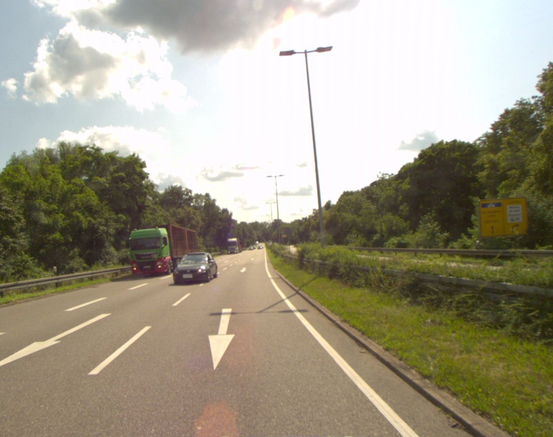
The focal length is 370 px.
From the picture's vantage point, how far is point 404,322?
6.98 meters

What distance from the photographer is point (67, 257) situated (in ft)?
86.7

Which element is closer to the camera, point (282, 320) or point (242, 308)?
point (282, 320)

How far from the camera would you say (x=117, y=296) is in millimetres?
14140

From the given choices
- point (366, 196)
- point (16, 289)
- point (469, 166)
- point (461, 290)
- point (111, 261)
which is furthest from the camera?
point (366, 196)

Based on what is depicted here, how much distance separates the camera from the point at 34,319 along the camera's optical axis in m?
9.49

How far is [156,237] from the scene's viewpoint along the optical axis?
81.9ft

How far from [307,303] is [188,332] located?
152 inches

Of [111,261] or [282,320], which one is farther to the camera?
[111,261]

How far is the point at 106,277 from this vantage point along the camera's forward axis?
24461mm

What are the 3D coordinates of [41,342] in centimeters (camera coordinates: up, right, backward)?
(-248, -476, -662)

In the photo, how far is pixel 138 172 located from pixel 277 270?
25192mm

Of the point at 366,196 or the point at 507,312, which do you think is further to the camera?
the point at 366,196

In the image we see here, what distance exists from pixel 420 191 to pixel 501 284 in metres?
60.6

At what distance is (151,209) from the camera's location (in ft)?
167

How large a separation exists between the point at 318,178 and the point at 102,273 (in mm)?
14913

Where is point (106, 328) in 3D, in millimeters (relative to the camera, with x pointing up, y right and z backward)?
(-2523, -3927, -7780)

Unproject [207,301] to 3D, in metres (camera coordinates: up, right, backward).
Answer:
(-2.73, -2.33, -11.69)

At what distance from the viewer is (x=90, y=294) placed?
15797mm

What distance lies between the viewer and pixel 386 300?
882cm

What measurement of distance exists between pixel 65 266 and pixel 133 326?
72.1 feet

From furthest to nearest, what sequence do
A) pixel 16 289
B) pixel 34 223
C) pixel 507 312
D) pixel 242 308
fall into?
pixel 34 223
pixel 16 289
pixel 242 308
pixel 507 312

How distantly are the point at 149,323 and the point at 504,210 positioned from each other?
75.2 feet
